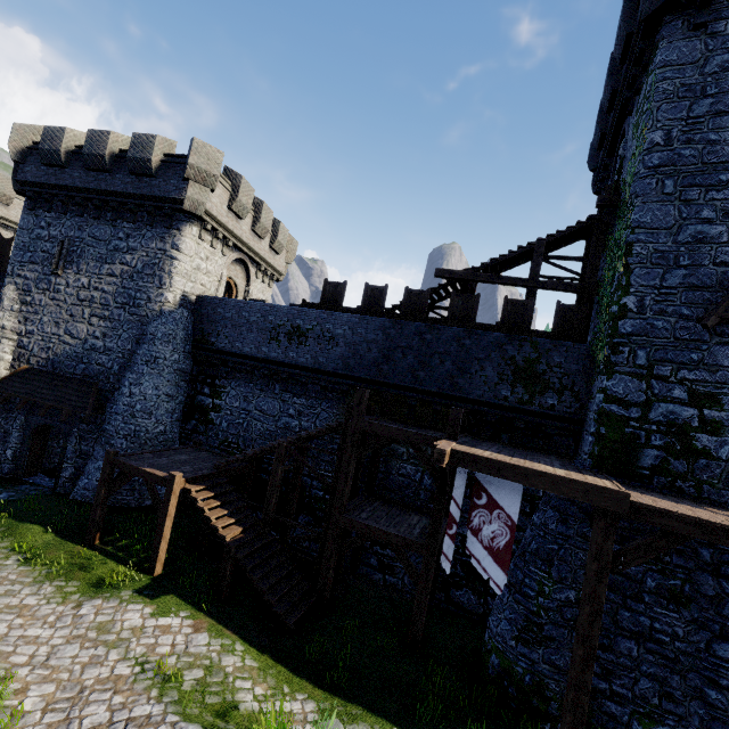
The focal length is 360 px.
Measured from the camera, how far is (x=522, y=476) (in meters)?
8.21

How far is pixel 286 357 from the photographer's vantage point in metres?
16.4

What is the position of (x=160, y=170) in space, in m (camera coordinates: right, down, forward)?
(-9.59, -9.11, 17.09)

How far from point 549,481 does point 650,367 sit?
194 inches

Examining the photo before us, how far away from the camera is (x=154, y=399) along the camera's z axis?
16.3m

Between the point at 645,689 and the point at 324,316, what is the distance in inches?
580

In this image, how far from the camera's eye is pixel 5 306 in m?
18.3

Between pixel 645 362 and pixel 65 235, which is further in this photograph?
pixel 65 235

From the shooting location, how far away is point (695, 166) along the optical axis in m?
10.1

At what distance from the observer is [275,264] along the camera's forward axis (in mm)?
25234

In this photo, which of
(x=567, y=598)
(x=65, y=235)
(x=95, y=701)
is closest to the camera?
(x=95, y=701)

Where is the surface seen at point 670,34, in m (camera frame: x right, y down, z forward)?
(9.10, -9.81, 10.84)

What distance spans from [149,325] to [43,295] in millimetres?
6351

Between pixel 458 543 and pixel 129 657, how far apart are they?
33.9 feet

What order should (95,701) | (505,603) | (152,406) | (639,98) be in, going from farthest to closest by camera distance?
(152,406)
(639,98)
(505,603)
(95,701)

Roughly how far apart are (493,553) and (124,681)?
27.8 ft

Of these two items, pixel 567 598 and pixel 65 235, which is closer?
pixel 567 598

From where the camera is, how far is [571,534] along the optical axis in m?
9.47

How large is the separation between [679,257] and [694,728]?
36.6 ft

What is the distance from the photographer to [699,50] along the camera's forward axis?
10.4 meters

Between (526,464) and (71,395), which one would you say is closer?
(526,464)

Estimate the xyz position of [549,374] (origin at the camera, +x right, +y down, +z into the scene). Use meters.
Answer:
(6.49, 0.34, 12.77)

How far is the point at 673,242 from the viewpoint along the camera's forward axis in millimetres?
10125
